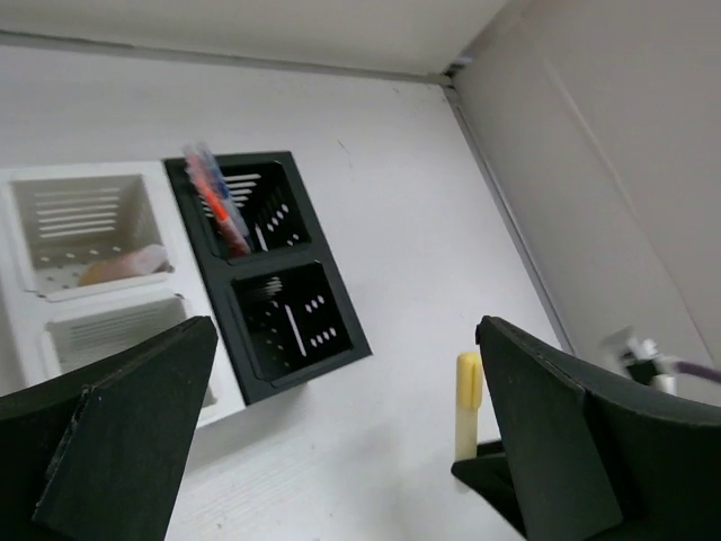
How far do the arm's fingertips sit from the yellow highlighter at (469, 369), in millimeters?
~229mm
